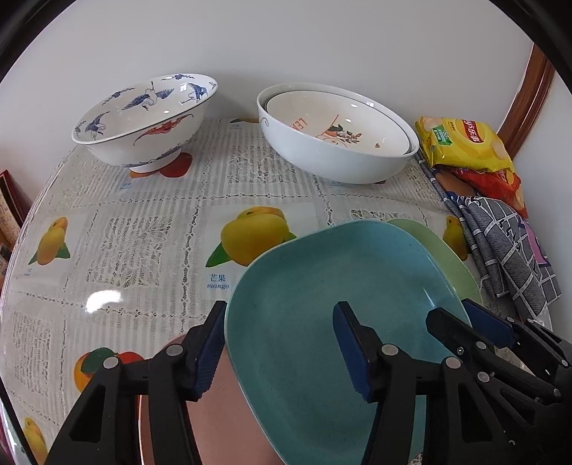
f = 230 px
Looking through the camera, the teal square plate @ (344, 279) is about 0.144 metres away.
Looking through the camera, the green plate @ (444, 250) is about 0.185 metres away.
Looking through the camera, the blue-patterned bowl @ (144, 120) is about 0.253 metres away.
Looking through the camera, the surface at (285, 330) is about 0.119 metres away.
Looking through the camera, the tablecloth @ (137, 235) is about 0.182 metres away.
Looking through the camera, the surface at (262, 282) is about 0.119 metres away.
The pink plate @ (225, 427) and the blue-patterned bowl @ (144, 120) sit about 0.365 metres from each other.
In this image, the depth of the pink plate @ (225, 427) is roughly 0.102 metres.
